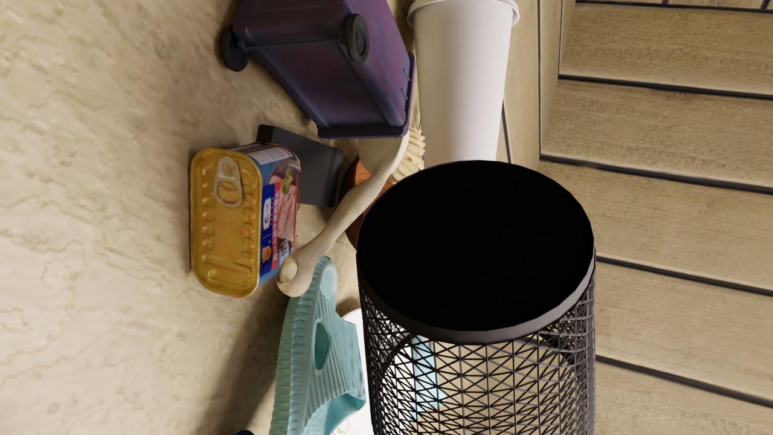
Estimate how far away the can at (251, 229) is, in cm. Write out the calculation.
Opposite edges: (244, 145), (244, 297)
Physical size across the line of sight ≈ 10.5 cm
Apparent size = 297 - 145 = 152 px
Focal length ≈ 550 px
Distance = focal length × physical size / apparent size = 550 × 10.5 / 152 = 38.0 cm
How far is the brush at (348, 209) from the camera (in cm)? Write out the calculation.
Opposite edges: (388, 138), (288, 296)
Physical size across the line of sight ≈ 15.7 cm
Apparent size = √((388 - 288)² + (296 - 138)²) = 187 px
Distance = focal length × physical size / apparent size = 550 × 15.7 / 187 = 46.2 cm
